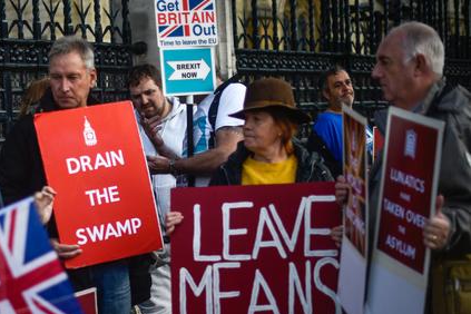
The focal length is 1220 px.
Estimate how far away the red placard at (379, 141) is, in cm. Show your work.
Edge pixels: (376, 126), (376, 160)
True size ≈ 14.0 cm
Apparent size = 160 − 126 = 34 px
Distance = focal length × true size / apparent size = 1220 × 14.0 / 34 = 502.4 cm
